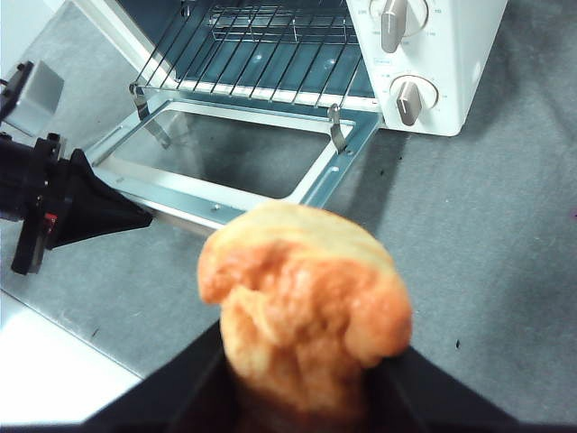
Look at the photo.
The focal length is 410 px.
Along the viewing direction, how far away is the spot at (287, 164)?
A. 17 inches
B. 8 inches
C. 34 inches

A. 17 inches

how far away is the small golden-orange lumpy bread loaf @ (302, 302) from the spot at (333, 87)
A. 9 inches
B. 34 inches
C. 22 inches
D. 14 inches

D. 14 inches

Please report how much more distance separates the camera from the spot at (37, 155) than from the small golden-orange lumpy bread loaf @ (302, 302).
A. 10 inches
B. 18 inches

A. 10 inches

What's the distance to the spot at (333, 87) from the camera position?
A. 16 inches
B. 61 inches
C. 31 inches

A. 16 inches

